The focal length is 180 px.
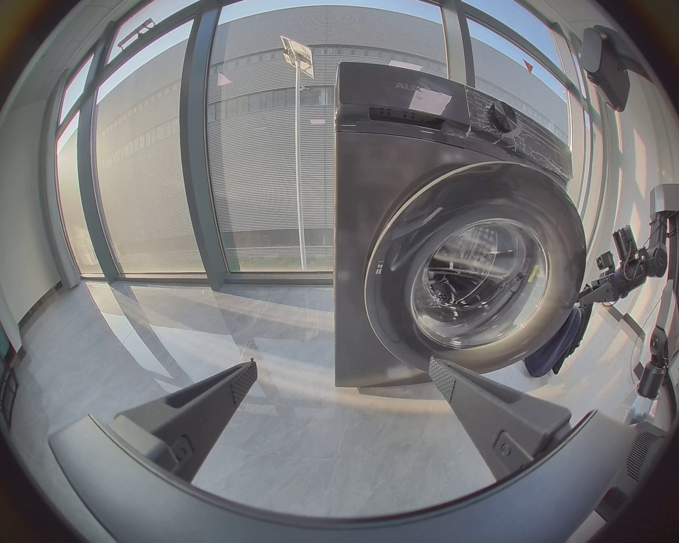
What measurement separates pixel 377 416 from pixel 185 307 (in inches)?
46.57

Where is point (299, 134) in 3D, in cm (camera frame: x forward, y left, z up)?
(82.4, 20.9, 72.2)

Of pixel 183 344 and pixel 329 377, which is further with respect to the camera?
pixel 183 344

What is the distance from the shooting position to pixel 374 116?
0.719 feet

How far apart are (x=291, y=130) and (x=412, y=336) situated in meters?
1.071

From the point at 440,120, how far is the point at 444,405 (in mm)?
788

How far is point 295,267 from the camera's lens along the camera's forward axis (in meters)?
1.199

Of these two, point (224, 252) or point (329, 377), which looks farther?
point (224, 252)

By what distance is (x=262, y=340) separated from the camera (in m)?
0.764

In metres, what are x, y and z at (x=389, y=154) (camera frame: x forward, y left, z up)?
(0.248, -0.077, 0.180)

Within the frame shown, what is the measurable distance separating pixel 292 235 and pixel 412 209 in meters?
0.930

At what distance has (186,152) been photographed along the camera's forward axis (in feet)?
2.250

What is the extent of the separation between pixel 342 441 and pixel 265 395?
302 millimetres

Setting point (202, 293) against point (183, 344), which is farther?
point (202, 293)

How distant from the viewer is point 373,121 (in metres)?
0.224

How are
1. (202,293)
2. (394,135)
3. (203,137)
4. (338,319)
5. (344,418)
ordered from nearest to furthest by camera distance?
1. (394,135)
2. (338,319)
3. (344,418)
4. (203,137)
5. (202,293)

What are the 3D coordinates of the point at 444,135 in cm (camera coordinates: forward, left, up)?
(22.5, -16.7, 21.6)

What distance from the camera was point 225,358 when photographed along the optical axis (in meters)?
0.659

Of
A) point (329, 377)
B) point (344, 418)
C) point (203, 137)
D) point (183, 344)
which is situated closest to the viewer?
point (344, 418)

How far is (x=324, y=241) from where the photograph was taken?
1.116 metres

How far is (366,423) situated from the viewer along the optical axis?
47.2cm

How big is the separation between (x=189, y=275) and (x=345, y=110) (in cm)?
148.4

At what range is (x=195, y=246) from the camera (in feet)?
3.452
